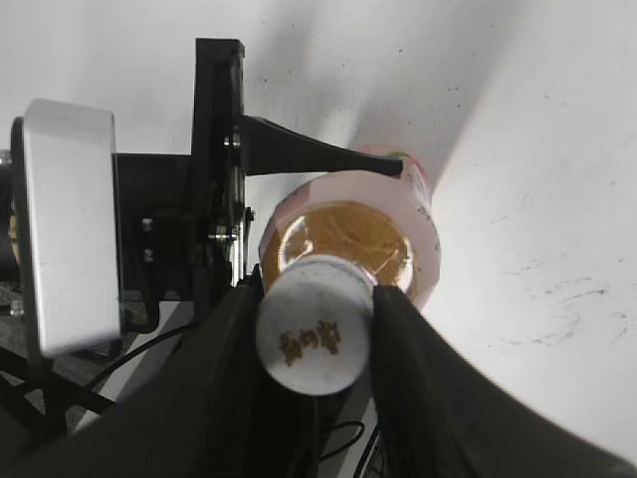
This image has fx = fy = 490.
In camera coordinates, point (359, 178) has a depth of 6.5 inches.
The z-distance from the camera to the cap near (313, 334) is 4.5 inches.
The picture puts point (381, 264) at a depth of 5.9 inches.
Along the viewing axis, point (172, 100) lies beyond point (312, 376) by 8.8 inches.
